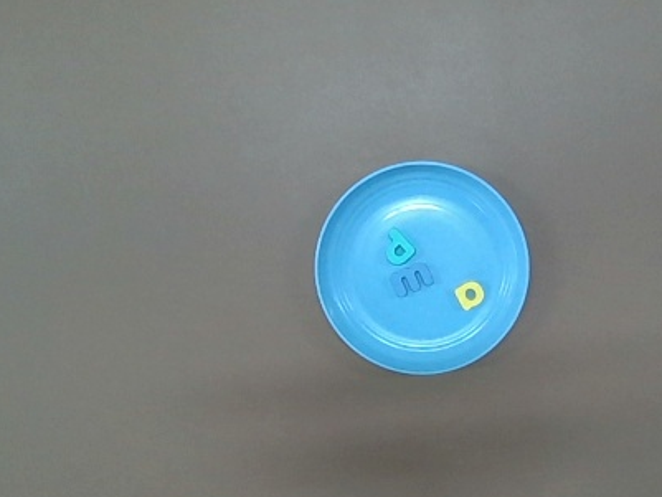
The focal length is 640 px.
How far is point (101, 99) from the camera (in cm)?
58.8
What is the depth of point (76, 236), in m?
0.612
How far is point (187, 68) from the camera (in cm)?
58.2
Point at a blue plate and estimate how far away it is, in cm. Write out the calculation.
Position in the image: (423, 265)
Edges: (316, 268), (529, 268)
Span in pixels = 529 − 316 = 213 px
Physical span ≈ 19.7 cm
Distance = focal length × physical span / span in pixels = 640 × 19.7 / 213 = 59.2 cm
